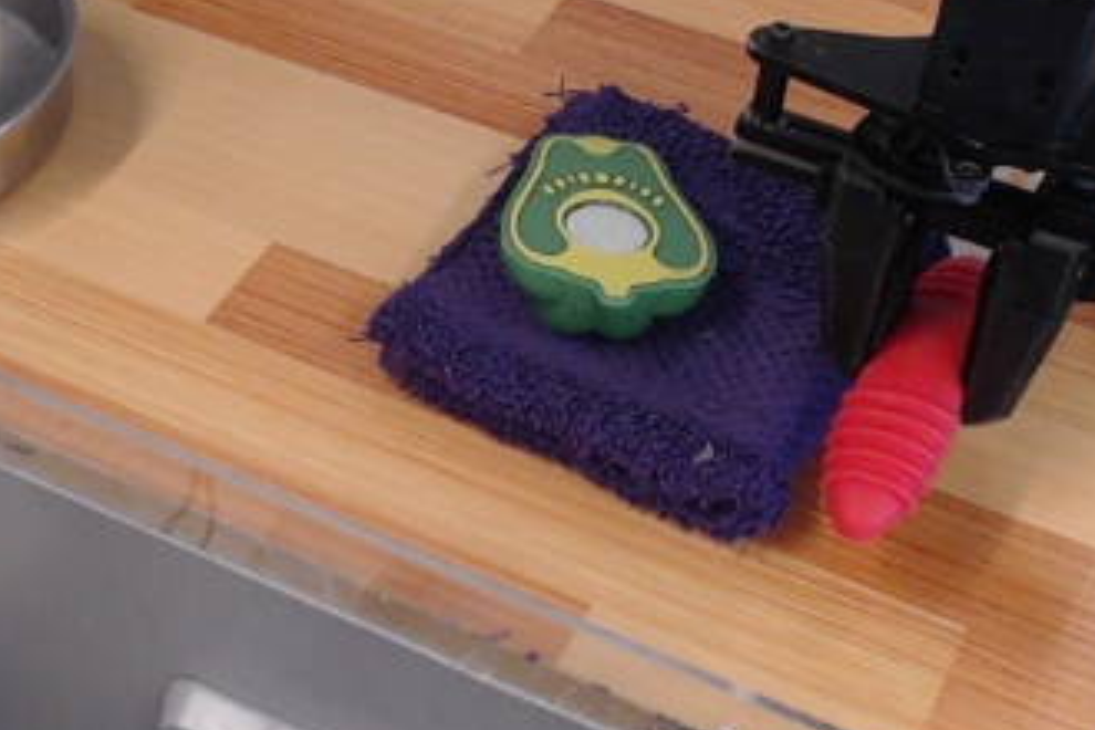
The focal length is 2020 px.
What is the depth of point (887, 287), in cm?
41.2
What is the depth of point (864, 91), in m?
0.389
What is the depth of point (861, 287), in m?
0.406
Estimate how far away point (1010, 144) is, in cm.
37.7
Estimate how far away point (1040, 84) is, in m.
0.368
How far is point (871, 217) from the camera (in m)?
0.396
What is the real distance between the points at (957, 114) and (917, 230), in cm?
4.7
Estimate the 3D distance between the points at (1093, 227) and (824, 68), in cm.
5.9
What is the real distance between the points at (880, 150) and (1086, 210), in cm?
4.1
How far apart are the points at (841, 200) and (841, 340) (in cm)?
3.4
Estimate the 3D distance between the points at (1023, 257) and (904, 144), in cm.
3.2
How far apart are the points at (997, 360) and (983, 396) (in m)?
0.010
